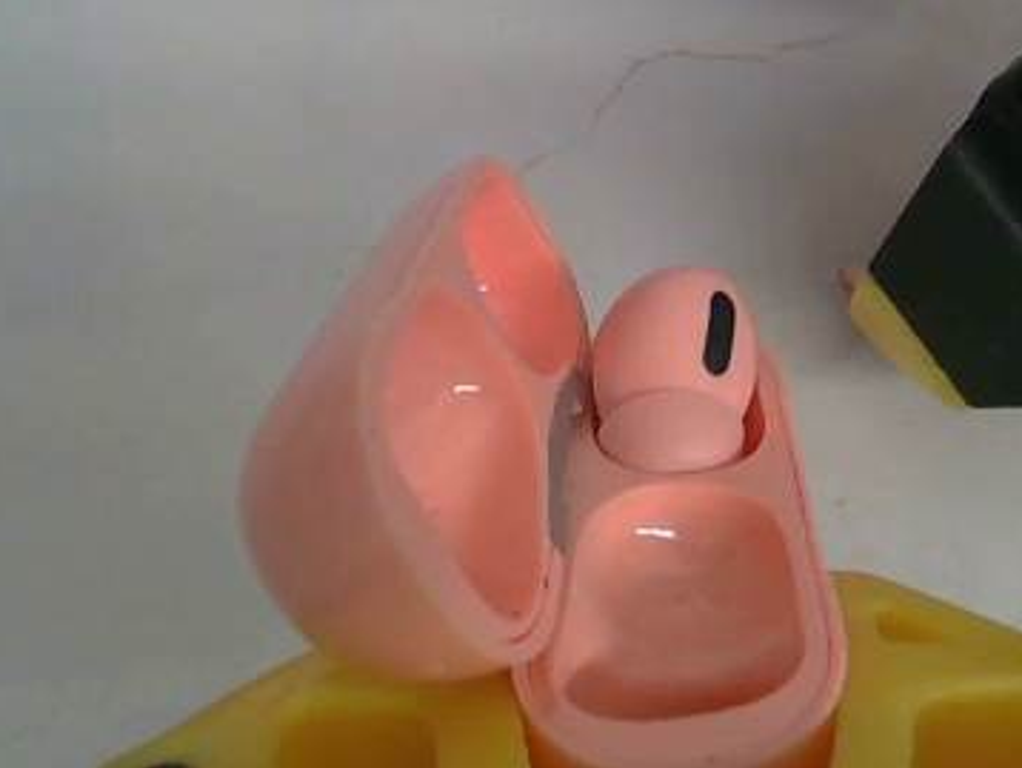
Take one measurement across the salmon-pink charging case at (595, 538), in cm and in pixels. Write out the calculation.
Actual size ≈ 3.9 cm
Edges: (315, 338), (831, 707)
Size in the image = sqrt((831 - 315)^2 + (707 - 338)^2) = 634 px
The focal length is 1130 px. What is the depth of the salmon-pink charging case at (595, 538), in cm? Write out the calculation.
Distance from the camera = focal length * actual size / size in the image = 1130 * 3.9 / 634 = 7.0 cm
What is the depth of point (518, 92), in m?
0.288
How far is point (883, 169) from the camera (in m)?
0.308
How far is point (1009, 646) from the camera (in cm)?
7.4
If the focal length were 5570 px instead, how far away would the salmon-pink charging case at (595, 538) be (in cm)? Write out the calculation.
Distance from the camera = focal length * actual size / size in the image = 5570 * 3.9 / 634 = 34.3 cm
